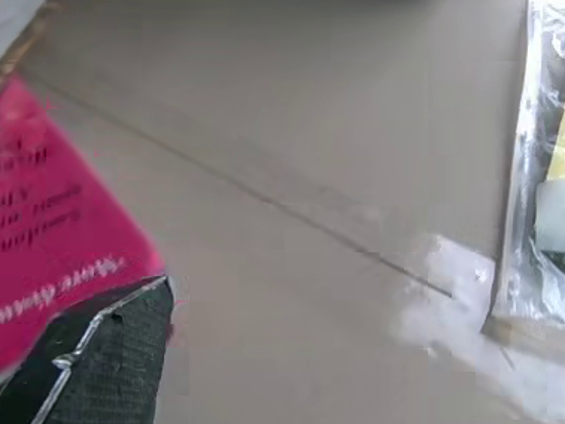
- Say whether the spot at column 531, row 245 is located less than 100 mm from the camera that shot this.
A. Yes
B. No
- B
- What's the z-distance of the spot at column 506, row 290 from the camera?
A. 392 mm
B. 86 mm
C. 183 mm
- C
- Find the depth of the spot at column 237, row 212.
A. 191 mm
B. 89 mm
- A
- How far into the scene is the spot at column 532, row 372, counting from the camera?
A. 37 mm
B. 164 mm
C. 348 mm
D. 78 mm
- B
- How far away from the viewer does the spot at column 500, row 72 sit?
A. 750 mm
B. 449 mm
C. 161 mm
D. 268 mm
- D
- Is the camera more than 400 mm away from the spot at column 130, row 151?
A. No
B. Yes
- A
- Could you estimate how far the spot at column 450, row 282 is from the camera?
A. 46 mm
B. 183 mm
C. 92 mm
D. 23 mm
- B
